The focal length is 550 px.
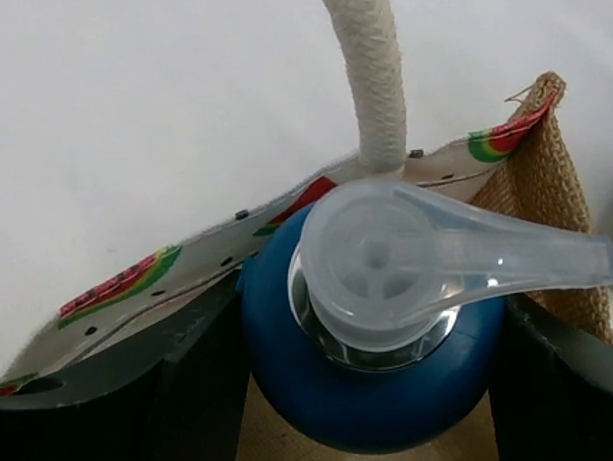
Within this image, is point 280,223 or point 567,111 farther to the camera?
point 567,111

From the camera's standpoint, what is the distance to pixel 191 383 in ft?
0.322

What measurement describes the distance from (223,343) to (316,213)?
0.041 meters

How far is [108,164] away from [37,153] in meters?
0.040

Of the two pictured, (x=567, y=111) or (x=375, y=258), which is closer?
(x=375, y=258)

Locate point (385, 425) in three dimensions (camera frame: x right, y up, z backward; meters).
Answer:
(0.015, -0.037, -0.104)

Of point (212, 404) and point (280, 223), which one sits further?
point (280, 223)

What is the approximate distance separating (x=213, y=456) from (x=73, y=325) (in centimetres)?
4.5

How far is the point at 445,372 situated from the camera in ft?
0.338

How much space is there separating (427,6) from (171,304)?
0.880ft

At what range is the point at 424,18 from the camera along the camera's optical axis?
0.329 meters

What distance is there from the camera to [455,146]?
0.132 metres

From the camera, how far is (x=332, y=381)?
10.5 centimetres

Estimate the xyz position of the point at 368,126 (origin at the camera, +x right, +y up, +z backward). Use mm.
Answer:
(13, 21, -110)

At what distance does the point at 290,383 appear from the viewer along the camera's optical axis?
0.108m

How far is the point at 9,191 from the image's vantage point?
0.998 feet

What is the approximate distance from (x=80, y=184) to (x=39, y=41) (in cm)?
10.2

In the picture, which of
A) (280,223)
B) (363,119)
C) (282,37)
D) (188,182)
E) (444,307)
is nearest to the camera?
(444,307)

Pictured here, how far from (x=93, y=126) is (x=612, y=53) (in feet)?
1.017

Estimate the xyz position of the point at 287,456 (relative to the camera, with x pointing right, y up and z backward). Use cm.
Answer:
(-0.8, -10.1, -24.9)

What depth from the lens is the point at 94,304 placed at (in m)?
0.128

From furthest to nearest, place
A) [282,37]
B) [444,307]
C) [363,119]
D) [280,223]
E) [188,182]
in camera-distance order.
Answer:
[282,37] → [188,182] → [280,223] → [363,119] → [444,307]

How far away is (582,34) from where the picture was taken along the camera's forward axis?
32.0 centimetres
